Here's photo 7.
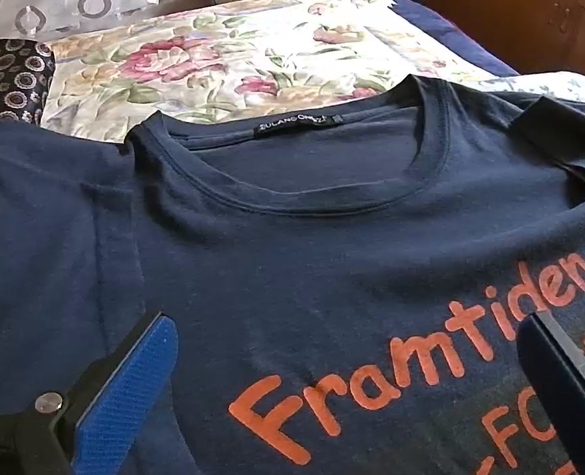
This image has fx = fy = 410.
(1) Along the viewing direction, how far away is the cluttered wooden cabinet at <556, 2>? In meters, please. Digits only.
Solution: 1.060
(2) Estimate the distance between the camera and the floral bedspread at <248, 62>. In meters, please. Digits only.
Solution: 0.892
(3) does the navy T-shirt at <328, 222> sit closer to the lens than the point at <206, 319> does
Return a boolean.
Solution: False
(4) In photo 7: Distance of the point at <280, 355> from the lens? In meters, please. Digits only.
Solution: 0.166
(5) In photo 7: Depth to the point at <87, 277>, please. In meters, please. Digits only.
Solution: 0.171
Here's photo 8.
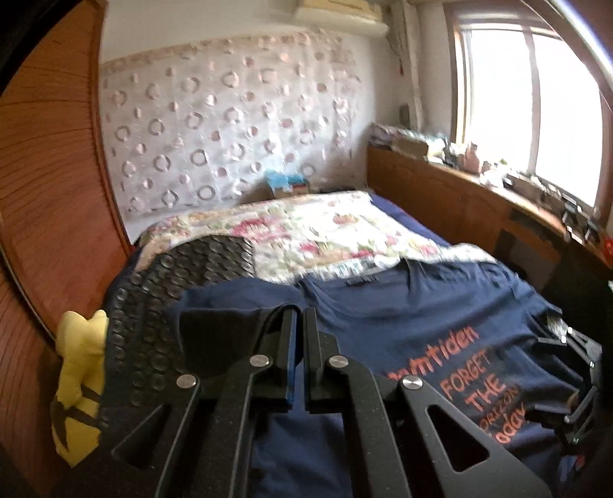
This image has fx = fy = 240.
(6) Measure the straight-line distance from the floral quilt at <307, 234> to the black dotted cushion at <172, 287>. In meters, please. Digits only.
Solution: 0.849
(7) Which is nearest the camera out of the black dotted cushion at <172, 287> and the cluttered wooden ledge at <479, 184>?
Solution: black dotted cushion
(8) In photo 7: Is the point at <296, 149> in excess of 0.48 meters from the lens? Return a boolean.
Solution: False
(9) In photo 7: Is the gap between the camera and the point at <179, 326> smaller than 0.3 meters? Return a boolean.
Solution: True
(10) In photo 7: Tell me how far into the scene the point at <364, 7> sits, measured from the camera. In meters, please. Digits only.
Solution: 1.145
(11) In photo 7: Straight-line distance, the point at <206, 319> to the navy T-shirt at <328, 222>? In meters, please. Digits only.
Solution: 0.081
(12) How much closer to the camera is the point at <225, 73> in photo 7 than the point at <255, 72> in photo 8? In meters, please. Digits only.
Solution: 0.530
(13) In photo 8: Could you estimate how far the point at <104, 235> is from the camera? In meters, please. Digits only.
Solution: 0.731
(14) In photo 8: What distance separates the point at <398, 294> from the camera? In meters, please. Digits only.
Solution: 0.347
